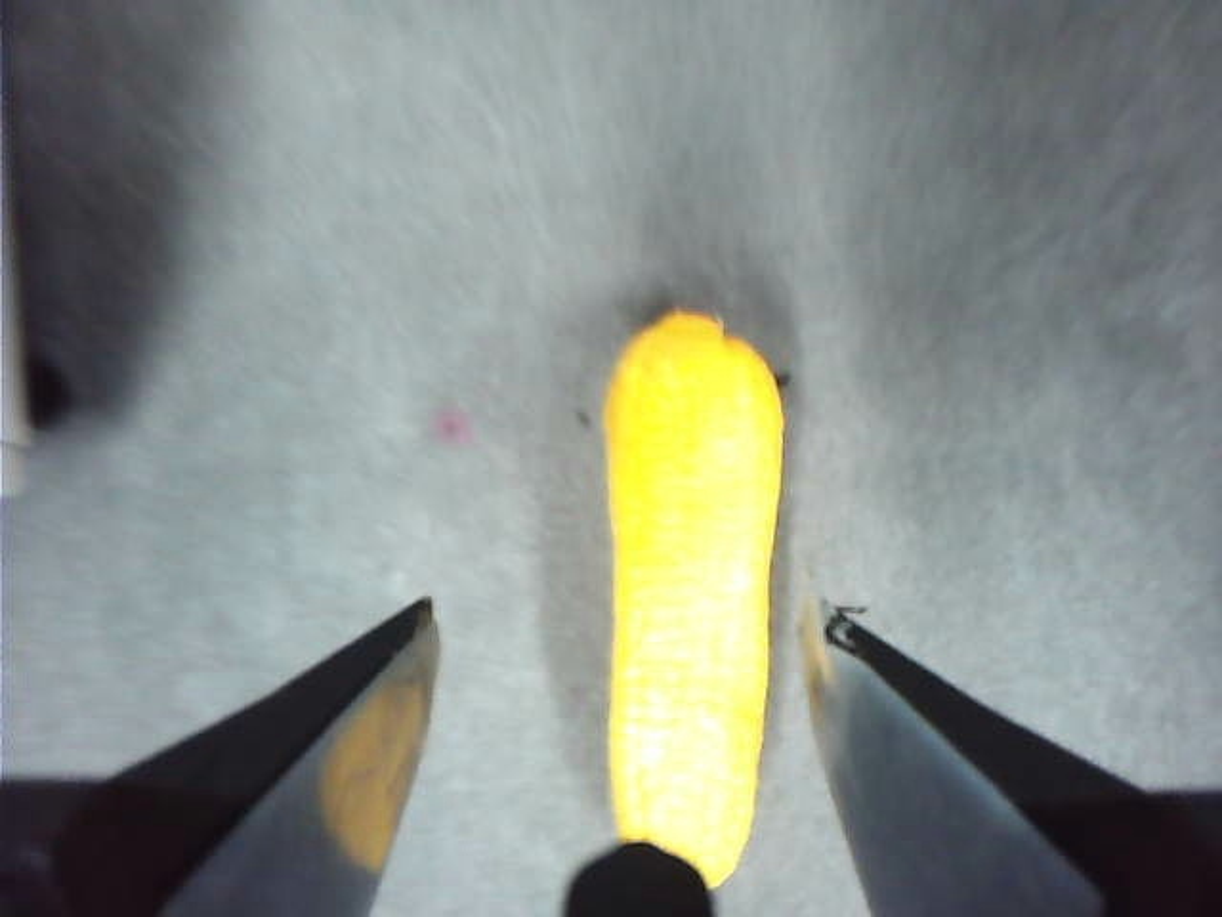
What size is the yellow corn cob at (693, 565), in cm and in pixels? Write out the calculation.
Real size ≈ 12.2 cm
Endpoints: (693, 314), (693, 862)
Size in pixels = 862 - 314 = 548 px
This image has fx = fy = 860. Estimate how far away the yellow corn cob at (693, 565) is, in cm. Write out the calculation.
Depth = focal length × real size / size in pixels = 860 × 12.2 / 548 = 19.1 cm
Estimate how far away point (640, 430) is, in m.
0.193
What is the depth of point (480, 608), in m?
0.232
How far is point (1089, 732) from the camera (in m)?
0.211
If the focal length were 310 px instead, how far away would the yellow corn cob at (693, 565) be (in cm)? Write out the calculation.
Depth = focal length × real size / size in pixels = 310 × 12.2 / 548 = 6.9 cm
